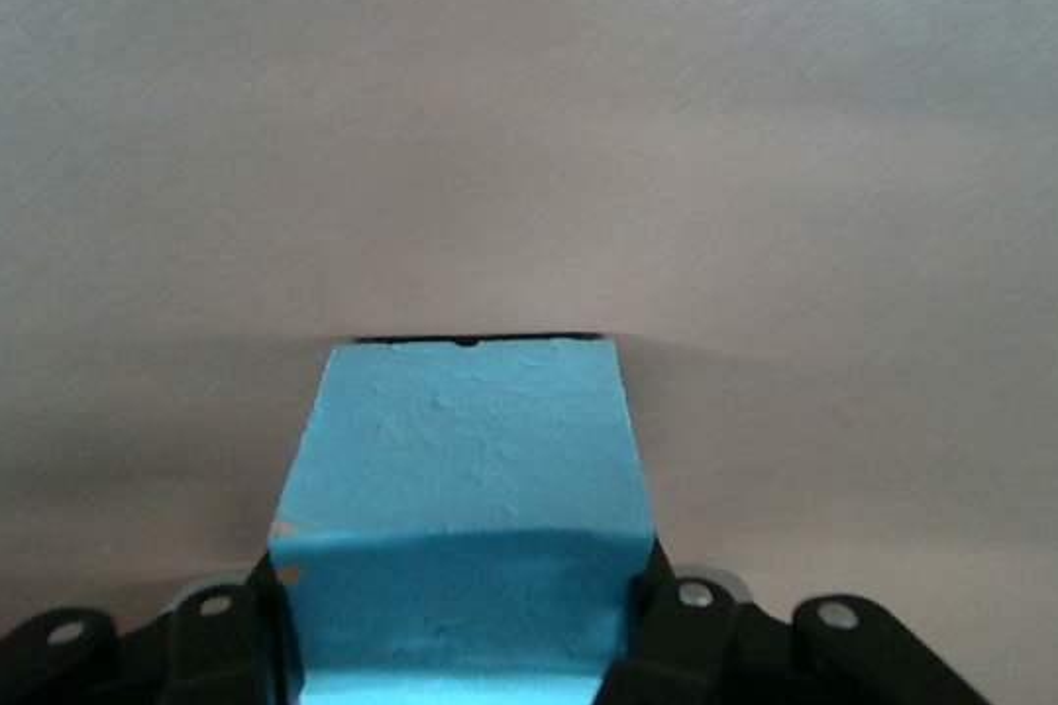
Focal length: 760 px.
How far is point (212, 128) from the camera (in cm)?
15.3
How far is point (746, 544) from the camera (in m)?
0.193
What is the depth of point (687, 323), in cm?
17.0
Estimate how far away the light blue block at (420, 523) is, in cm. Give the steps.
Actual size: about 6.0 cm
Opposite edges: (275, 525), (650, 522)
Apparent size = sqrt((650 - 275)^2 + (525 - 522)^2) = 375 px
Depth = focal length * actual size / apparent size = 760 * 6.0 / 375 = 12.2 cm
